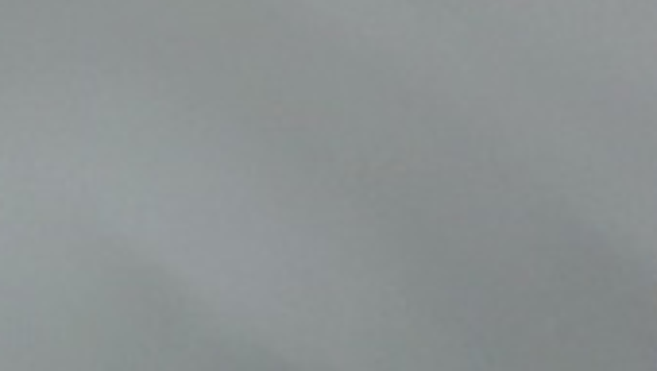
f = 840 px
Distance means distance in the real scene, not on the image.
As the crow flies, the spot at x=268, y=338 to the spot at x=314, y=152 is 0.041 m.
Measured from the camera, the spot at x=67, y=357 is 0.139 m away.
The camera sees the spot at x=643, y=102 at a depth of 0.188 m.
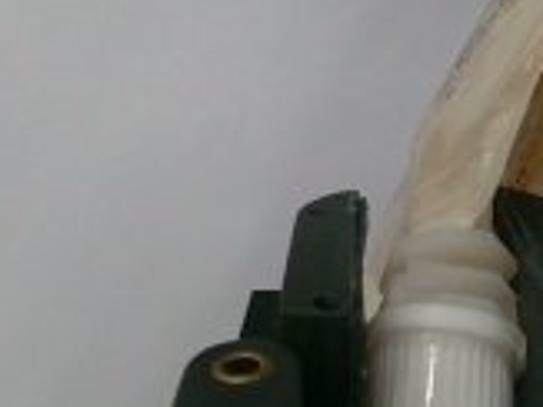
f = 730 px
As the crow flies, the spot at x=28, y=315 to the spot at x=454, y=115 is 0.184 m.
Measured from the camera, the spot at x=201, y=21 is 0.313 m away.
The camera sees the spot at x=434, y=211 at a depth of 0.106 m.
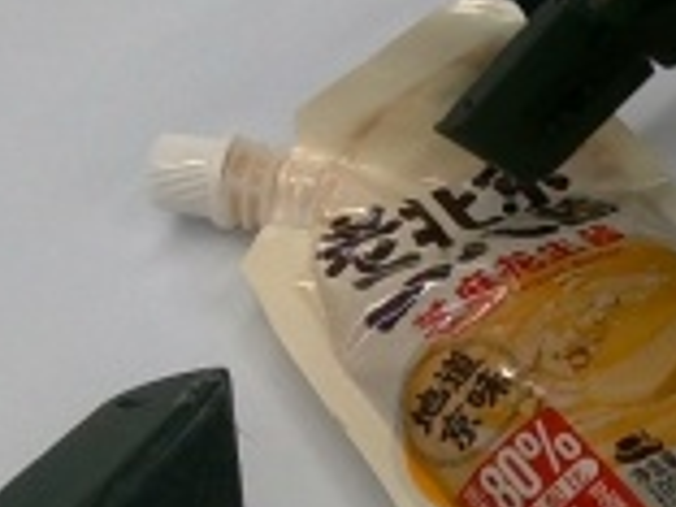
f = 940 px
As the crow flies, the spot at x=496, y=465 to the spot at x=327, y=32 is 0.158 m.
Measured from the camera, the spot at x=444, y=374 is 0.167 m away.
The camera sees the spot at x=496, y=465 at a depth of 0.149 m.
